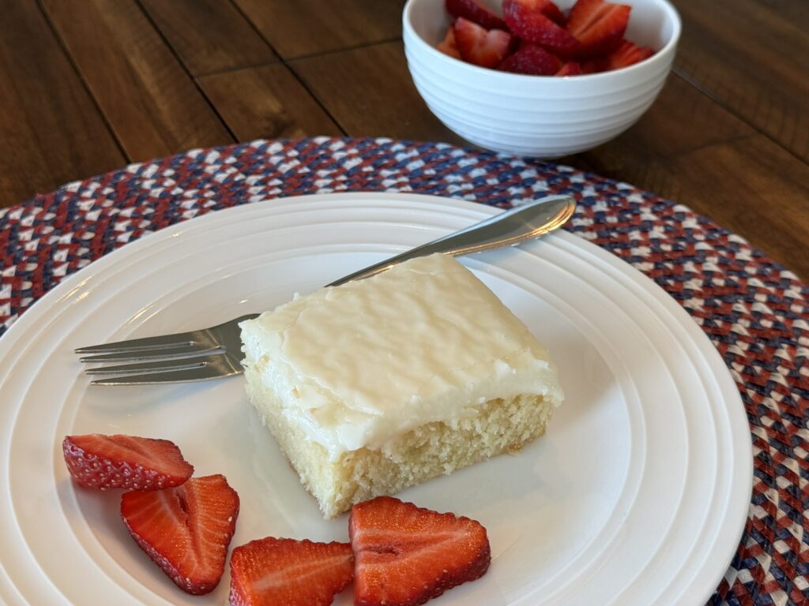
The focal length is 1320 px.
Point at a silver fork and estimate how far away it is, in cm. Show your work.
Location: (225, 337)
Edge pixels: (95, 381), (573, 203)
Apparent size = sqrt((573 - 95)^2 + (381 - 203)^2) = 510 px
Physical size ≈ 16.3 cm
Depth = focal length * physical size / apparent size = 1320 * 16.3 / 510 = 42.2 cm
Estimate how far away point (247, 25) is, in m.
0.637
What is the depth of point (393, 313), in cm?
39.7
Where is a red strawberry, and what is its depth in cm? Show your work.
Location: (125, 462)
Edge pixels: (65, 456), (193, 469)
Apparent size = sqrt((193 - 65)^2 + (469 - 456)^2) = 129 px
Physical size ≈ 3.6 cm
Depth = focal length * physical size / apparent size = 1320 * 3.6 / 129 = 36.8 cm
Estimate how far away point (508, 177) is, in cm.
50.9
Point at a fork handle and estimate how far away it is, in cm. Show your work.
Location: (487, 234)
Edge pixels: (327, 285), (574, 205)
Apparent size = sqrt((574 - 327)^2 + (285 - 205)^2) = 260 px
Physical size ≈ 8.9 cm
Depth = focal length * physical size / apparent size = 1320 * 8.9 / 260 = 45.2 cm
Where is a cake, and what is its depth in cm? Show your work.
Location: (396, 380)
Edge pixels: (247, 395), (551, 364)
Apparent size = sqrt((551 - 247)^2 + (395 - 364)^2) = 306 px
Physical size ≈ 9.0 cm
Depth = focal length * physical size / apparent size = 1320 * 9.0 / 306 = 38.8 cm
